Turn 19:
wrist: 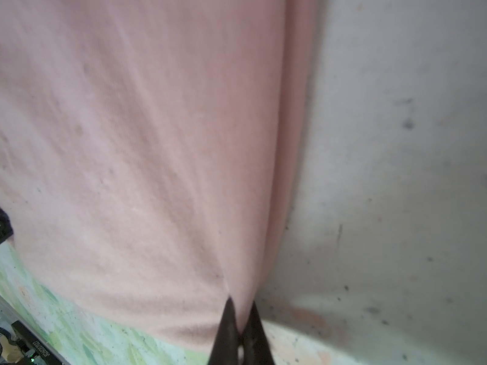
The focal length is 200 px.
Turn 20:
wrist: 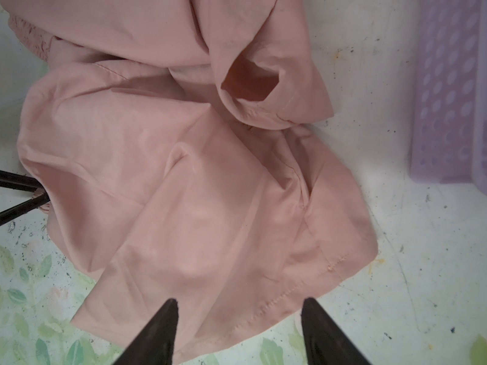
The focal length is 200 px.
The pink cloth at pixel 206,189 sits 16.2 cm from the camera.
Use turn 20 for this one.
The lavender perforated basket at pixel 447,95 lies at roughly 17.1 cm from the camera.
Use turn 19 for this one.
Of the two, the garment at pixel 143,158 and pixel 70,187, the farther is pixel 70,187.
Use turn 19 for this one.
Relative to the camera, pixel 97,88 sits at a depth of 7.5 cm.
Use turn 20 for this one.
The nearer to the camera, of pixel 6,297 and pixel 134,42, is pixel 134,42.
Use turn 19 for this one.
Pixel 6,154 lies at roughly 13.0 cm from the camera.
